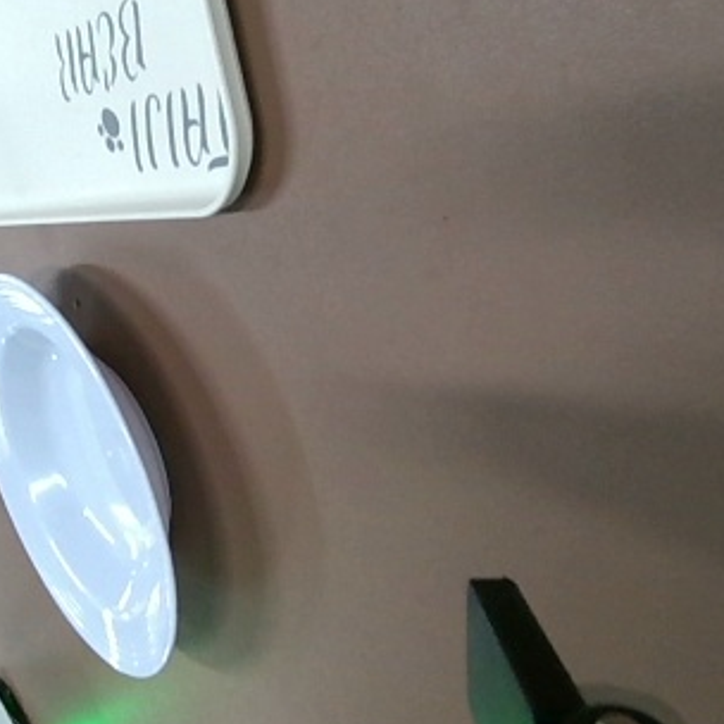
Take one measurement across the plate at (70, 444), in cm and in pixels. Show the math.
Real size: about 20.5 cm
Opposite edges: (1, 275), (158, 668)
Apparent size = sqrt((158 - 1)^2 + (668 - 275)^2) = 423 px
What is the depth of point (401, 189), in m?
0.269
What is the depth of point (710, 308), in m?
0.202
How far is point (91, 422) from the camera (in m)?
0.499
